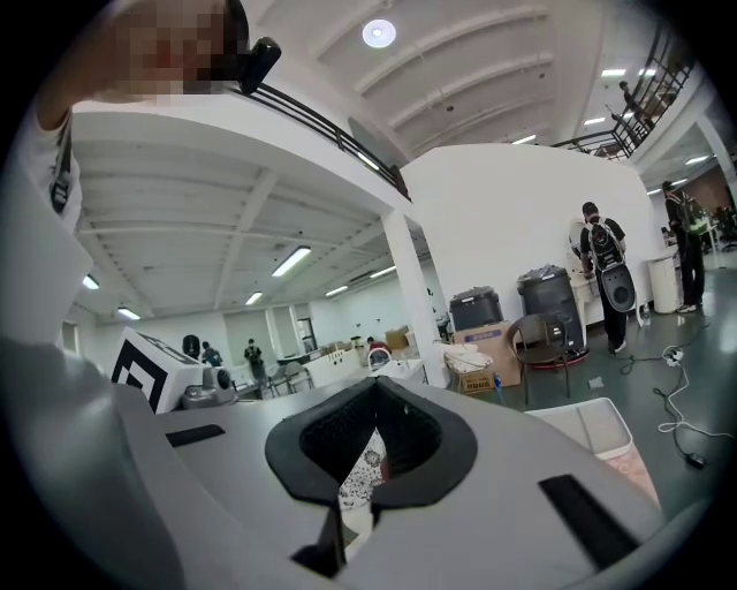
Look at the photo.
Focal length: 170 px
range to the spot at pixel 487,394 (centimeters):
142
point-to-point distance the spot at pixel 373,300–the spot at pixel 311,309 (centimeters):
209
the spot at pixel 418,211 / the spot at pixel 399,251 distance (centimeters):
124
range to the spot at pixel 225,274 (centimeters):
242
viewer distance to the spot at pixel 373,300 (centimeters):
598
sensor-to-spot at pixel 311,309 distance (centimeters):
528
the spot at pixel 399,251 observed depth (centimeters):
207
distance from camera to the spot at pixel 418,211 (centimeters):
278
